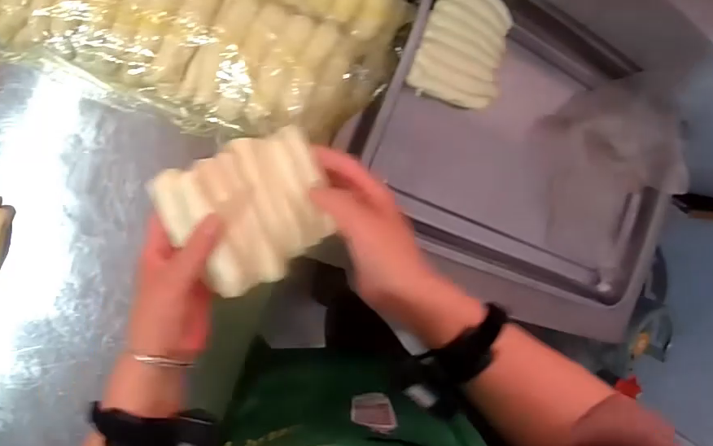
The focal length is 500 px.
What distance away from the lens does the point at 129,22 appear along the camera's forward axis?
416mm

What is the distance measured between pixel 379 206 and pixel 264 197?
9.5 cm

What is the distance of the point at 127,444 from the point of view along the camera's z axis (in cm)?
33.3

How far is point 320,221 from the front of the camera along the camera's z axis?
454 millimetres

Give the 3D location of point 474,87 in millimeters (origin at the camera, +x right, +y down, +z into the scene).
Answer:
(142, -155, 565)

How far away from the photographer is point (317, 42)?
476mm

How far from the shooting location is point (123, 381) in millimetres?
346

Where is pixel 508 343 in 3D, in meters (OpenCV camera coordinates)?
(0.124, 0.099, 0.386)

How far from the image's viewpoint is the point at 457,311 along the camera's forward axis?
38.9 centimetres

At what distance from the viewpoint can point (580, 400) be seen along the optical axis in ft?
1.182

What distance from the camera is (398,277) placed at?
1.287ft

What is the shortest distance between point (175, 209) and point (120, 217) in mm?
183

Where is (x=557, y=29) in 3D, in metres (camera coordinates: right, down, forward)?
(0.282, -0.252, 0.608)

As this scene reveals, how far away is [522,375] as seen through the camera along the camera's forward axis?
37.0 cm
